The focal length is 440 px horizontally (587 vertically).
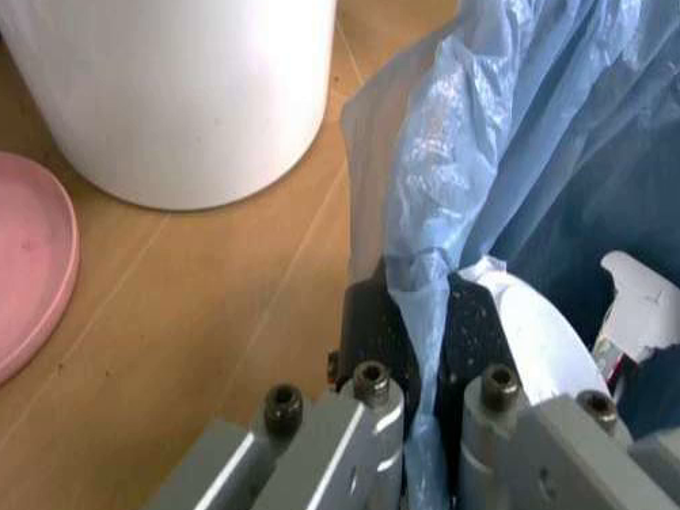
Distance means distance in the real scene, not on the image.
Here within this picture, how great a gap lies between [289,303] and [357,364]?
1.228 feet

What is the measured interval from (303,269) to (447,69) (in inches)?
15.38

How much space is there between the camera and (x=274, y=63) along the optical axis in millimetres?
423

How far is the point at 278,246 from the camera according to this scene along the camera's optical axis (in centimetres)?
49.6

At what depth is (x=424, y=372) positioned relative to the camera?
0.326ft

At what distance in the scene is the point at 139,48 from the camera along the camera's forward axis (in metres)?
0.369

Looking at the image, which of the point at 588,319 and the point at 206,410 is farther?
the point at 206,410

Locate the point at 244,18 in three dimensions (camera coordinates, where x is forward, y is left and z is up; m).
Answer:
(0.376, 0.078, 0.148)

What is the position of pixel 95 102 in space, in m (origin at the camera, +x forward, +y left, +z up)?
(0.410, 0.217, 0.102)

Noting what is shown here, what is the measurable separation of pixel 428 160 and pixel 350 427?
0.048 m

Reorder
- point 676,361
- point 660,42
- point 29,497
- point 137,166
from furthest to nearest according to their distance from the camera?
point 137,166 > point 29,497 > point 676,361 > point 660,42

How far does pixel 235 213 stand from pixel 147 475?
0.726 feet

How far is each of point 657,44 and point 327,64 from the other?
0.414 metres

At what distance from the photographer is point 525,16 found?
0.360 ft

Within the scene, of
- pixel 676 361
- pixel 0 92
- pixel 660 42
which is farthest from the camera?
pixel 0 92

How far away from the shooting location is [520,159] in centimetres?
16.7

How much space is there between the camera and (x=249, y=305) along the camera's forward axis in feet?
1.510

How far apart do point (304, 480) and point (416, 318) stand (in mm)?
42

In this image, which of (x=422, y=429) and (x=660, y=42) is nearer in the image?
(x=422, y=429)

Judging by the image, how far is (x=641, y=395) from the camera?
23.1 cm

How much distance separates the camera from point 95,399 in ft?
1.329

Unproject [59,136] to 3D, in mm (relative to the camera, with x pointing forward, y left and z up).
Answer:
(474, 287, 91)

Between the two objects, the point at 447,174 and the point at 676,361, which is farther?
the point at 676,361
